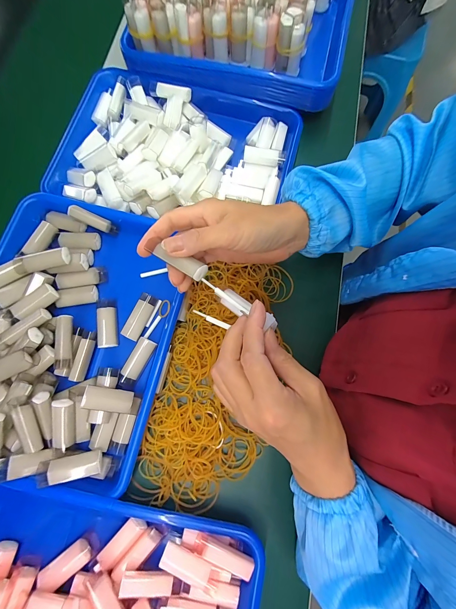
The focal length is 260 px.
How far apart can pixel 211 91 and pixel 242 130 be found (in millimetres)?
69

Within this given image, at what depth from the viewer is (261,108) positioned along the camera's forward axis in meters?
0.400

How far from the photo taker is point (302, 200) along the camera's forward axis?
0.791 ft

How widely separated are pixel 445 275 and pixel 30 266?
41.4 centimetres

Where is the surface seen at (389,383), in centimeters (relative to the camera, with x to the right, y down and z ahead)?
(13.2, 6.5, 20.9)

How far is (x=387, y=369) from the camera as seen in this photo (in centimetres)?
21.5

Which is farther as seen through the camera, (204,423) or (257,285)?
(257,285)

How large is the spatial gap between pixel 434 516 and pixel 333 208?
0.795 ft

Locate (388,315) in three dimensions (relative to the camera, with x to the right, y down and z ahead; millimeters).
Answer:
(142, 10, 227)

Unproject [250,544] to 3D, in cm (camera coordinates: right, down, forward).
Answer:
(2.4, 24.6, 26.3)

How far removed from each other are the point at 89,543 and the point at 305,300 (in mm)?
384

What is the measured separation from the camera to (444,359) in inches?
7.15

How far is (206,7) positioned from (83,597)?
68.7 cm

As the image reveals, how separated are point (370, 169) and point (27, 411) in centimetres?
44.1

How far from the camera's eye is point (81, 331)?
0.323 meters

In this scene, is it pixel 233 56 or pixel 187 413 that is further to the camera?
pixel 233 56

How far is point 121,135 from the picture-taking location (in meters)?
0.370

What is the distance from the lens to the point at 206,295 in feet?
1.088

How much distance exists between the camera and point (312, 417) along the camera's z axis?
0.627 ft

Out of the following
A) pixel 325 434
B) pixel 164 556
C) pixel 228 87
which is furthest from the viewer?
pixel 228 87

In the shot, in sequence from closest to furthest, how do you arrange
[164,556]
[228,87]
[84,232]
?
[164,556] < [84,232] < [228,87]

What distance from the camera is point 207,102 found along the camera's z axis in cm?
40.3
